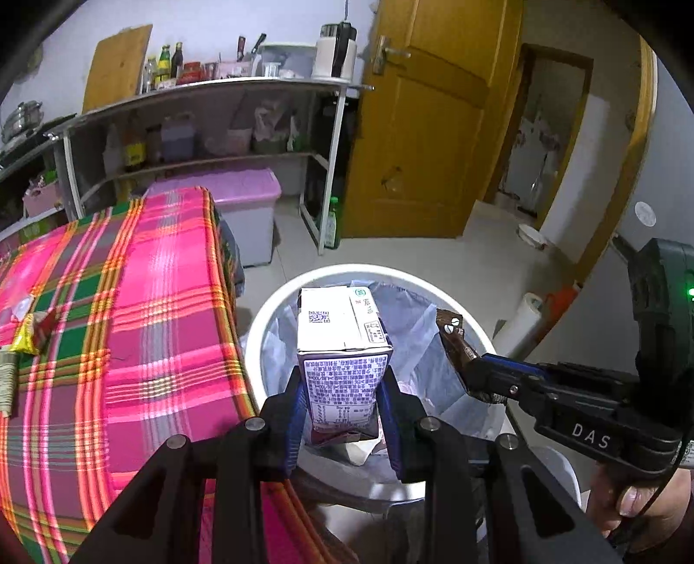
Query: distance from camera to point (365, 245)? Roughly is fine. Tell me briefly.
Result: Its depth is about 127 centimeters.
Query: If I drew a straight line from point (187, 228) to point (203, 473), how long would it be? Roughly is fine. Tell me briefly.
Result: Around 29 centimeters.
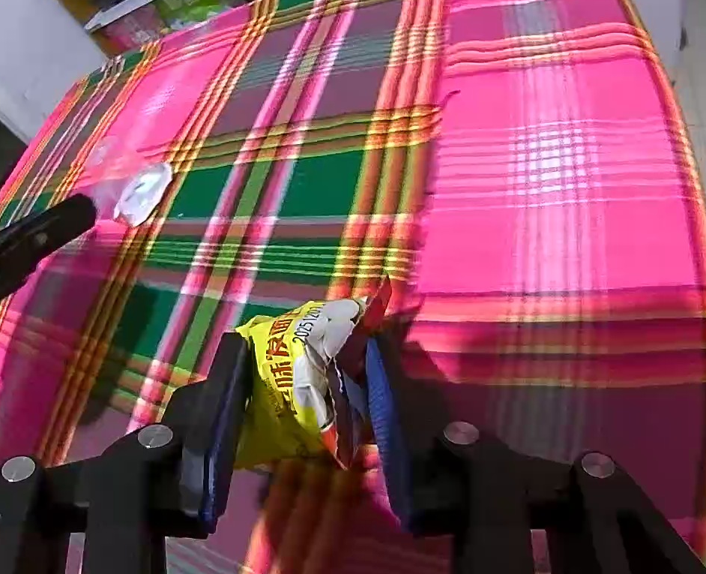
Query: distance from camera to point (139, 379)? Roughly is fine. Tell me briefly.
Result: Its depth is about 18 centimeters.
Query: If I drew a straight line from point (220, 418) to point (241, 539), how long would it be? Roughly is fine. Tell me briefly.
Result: Around 8 centimeters.
